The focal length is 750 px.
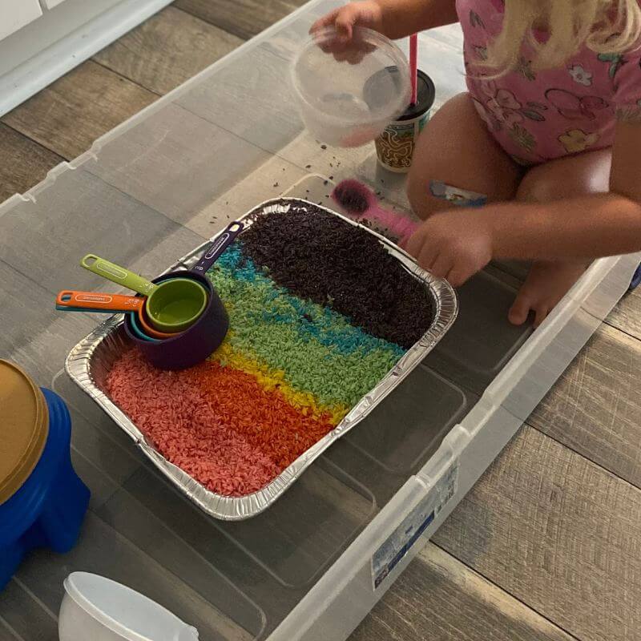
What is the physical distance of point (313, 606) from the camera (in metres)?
0.60

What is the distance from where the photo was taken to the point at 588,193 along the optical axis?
73 centimetres

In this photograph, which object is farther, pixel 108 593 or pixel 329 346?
pixel 329 346

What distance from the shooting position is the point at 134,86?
1153mm

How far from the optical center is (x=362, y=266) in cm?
83

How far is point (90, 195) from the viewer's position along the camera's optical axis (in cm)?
96

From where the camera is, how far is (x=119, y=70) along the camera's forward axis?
1.17 m

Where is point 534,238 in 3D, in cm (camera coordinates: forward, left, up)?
(67, -19, 7)

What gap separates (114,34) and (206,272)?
0.61m

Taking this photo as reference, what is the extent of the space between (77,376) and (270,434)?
202 mm

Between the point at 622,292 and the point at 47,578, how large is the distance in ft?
2.22

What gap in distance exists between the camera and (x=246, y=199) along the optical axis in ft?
3.18

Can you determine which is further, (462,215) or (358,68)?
(358,68)

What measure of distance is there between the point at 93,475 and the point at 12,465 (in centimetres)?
16

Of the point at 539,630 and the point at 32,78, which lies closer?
the point at 539,630

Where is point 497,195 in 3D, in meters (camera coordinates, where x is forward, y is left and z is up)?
(0.84, -0.20, 0.14)

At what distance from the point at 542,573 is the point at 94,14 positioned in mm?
1054

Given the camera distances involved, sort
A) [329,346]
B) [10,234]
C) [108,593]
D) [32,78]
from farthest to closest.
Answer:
[32,78], [10,234], [329,346], [108,593]

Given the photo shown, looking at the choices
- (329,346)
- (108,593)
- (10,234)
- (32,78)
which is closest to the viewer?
(108,593)

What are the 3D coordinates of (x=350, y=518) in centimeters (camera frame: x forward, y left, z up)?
(72, -3, -19)

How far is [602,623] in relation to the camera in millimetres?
673

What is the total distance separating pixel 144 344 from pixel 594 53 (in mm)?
491

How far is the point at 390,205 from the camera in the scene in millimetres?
942
